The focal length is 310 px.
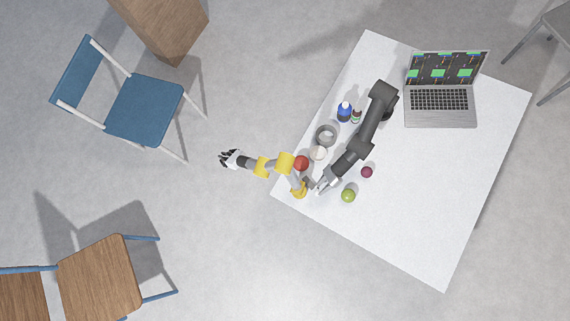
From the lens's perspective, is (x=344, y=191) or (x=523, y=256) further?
(x=523, y=256)

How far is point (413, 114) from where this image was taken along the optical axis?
4.979ft

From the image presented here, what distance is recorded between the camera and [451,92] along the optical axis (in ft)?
5.00

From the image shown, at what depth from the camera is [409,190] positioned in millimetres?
1434

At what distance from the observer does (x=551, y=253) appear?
1881mm

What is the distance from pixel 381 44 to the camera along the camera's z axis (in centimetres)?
165.5

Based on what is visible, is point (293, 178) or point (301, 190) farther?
point (301, 190)

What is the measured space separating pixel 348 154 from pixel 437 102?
0.61 metres

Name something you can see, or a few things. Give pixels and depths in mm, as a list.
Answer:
- ball (366, 172): 1424 mm
- laptop (442, 88): 1535 mm
- bottle (344, 112): 1461 mm

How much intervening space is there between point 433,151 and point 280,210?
1074 millimetres

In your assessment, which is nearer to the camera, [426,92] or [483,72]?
[426,92]

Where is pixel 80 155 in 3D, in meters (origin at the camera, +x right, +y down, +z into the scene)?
(-1.616, -0.038, 2.456)

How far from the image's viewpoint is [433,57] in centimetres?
141.7

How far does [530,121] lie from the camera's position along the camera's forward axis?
211.0 cm

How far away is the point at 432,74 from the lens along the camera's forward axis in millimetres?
1490

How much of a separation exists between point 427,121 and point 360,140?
1.576 ft

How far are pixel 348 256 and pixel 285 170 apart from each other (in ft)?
4.13

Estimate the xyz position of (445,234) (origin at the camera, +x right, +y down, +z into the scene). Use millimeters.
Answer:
(705, 323, 1365)
